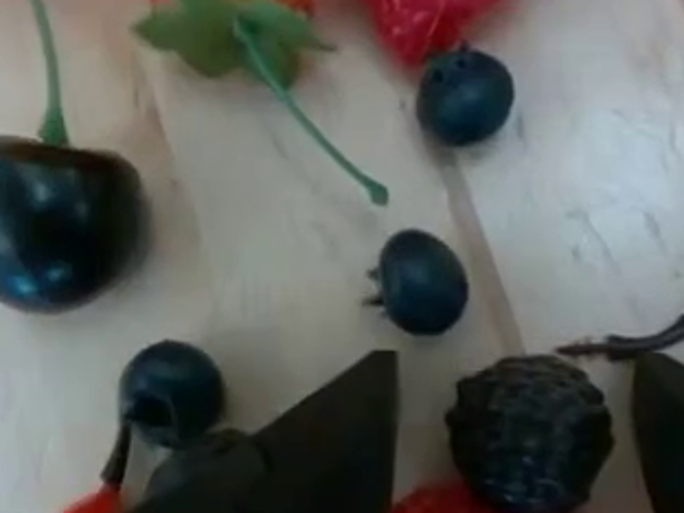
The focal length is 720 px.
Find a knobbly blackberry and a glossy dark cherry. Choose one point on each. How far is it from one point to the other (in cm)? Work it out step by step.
Knobbly blackberry: at (531, 435), depth ~ 9.7 cm
Glossy dark cherry: at (44, 218), depth ~ 9.7 cm
Difference across the image ~ 7.2 cm
Depth difference = 9.7 - 9.7 = 0.0 cm
Straight-line distance = sqrt(difference across the image**2 + depth difference**2) = sqrt(7.2**2 + 0.0**2) = 7.2 cm
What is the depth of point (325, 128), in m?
0.116
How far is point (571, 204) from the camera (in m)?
0.114
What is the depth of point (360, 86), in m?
0.116
